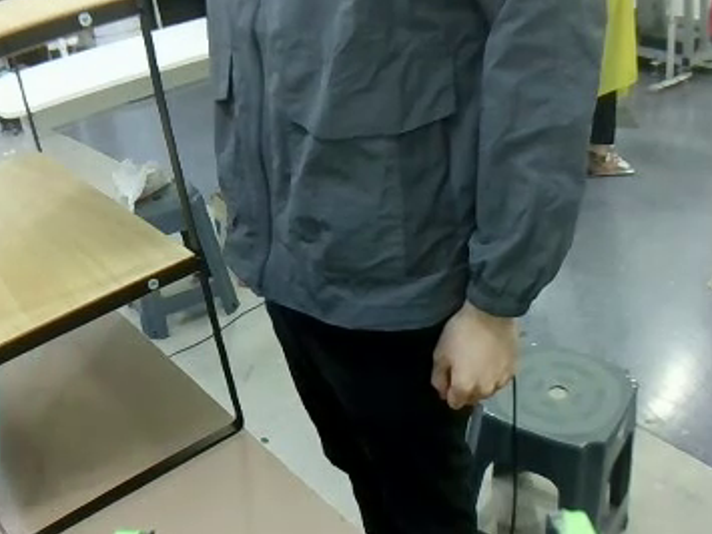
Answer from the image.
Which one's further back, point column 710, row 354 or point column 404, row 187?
point column 710, row 354
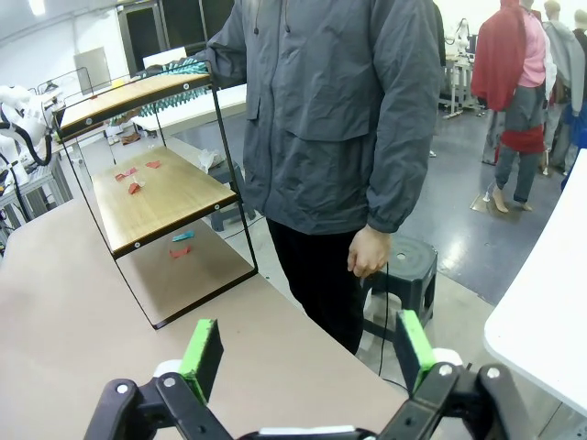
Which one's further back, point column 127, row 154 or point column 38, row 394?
point column 127, row 154
